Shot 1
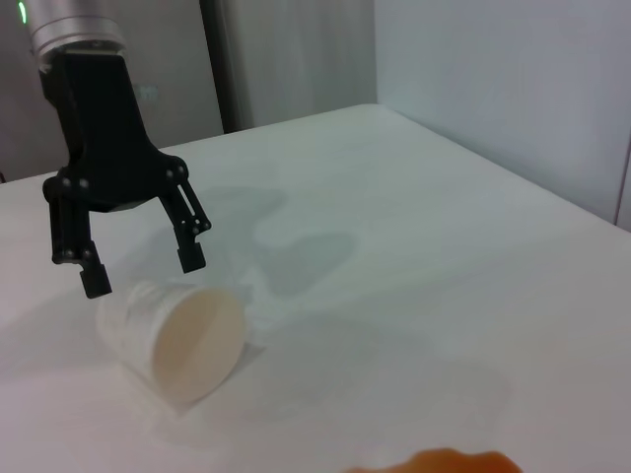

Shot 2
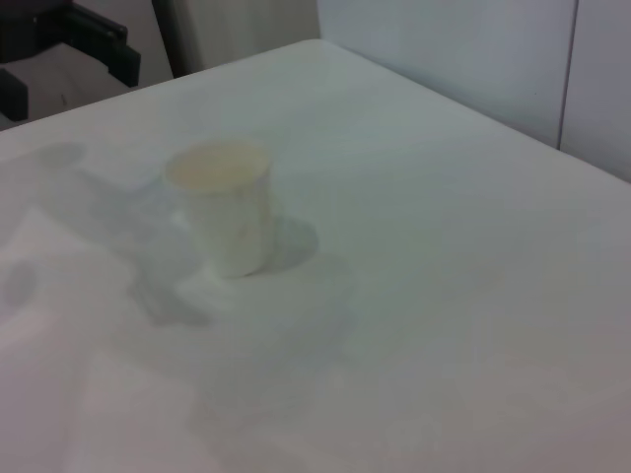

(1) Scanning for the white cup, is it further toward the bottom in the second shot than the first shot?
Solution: no
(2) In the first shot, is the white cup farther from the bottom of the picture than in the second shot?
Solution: no
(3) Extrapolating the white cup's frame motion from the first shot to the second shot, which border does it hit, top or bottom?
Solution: top
